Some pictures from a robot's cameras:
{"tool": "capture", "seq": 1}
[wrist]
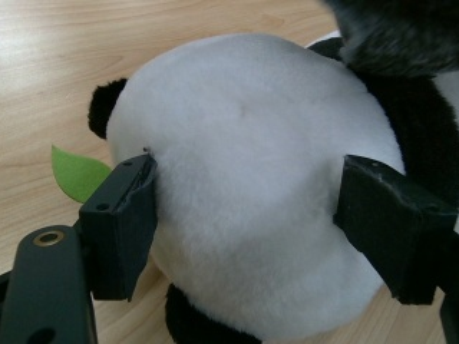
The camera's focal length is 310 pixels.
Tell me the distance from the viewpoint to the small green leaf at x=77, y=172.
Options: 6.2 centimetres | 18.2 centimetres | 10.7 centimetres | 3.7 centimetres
18.2 centimetres
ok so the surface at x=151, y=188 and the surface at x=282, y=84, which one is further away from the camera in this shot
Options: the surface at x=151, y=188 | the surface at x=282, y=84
the surface at x=282, y=84
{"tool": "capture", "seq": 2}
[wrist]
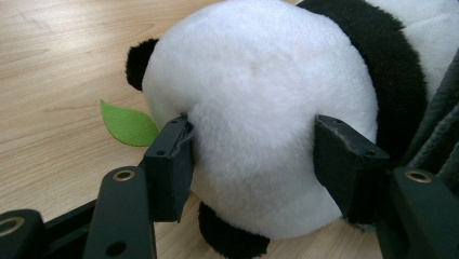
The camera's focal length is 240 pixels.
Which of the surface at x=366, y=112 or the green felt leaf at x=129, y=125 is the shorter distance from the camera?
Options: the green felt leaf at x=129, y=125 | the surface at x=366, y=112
the surface at x=366, y=112
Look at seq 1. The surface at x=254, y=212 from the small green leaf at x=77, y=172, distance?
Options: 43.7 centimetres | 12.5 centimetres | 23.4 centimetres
12.5 centimetres
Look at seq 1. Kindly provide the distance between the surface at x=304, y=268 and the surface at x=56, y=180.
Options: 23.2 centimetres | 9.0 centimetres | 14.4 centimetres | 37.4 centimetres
14.4 centimetres
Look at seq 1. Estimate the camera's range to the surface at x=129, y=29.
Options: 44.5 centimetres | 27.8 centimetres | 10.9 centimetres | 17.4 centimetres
27.8 centimetres
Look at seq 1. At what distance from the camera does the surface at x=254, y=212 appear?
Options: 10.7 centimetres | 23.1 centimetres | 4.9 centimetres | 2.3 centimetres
10.7 centimetres
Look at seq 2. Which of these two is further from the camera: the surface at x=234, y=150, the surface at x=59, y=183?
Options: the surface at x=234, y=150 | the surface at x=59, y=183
the surface at x=59, y=183
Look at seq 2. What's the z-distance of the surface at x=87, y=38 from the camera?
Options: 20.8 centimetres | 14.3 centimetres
20.8 centimetres
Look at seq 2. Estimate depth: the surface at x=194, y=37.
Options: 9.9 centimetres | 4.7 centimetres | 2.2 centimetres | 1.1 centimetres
9.9 centimetres
